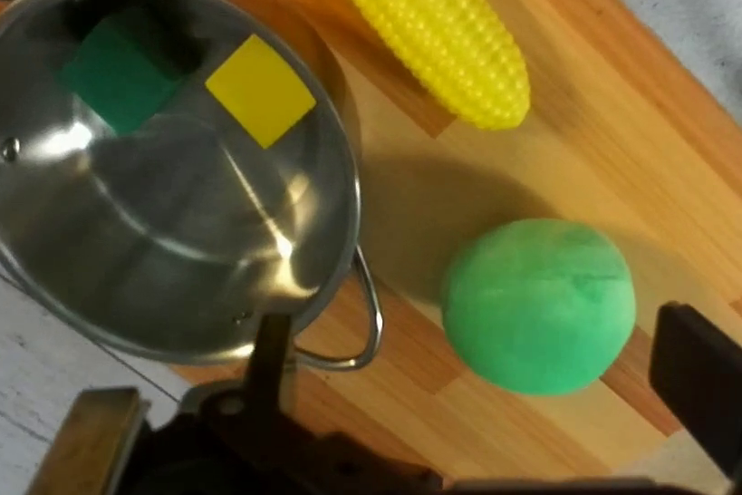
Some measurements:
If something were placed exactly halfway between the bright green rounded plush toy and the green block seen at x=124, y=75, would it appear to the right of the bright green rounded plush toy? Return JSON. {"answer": "no"}
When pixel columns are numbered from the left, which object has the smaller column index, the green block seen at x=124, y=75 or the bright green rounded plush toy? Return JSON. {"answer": "the green block"}
